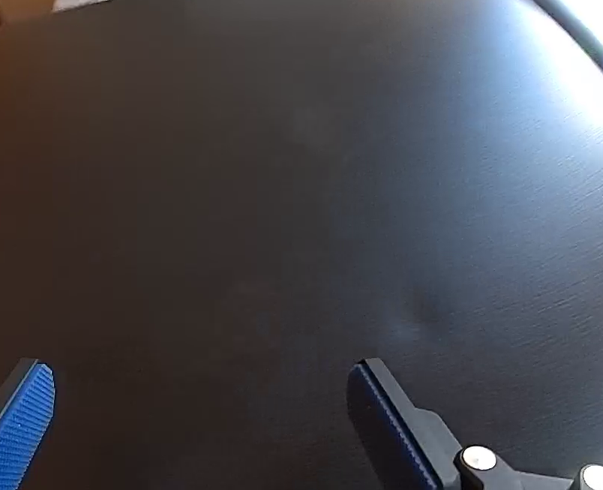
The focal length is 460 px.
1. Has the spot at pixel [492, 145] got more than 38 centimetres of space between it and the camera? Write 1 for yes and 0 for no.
0
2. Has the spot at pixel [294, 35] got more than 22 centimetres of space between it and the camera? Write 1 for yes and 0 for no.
1
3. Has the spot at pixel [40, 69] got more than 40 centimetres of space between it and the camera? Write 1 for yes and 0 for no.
0
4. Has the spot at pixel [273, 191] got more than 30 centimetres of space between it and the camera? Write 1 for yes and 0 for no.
0
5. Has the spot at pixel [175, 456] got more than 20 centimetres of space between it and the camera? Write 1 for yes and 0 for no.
0
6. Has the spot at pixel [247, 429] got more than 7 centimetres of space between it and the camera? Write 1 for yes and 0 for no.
1
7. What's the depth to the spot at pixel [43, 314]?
17.4 centimetres
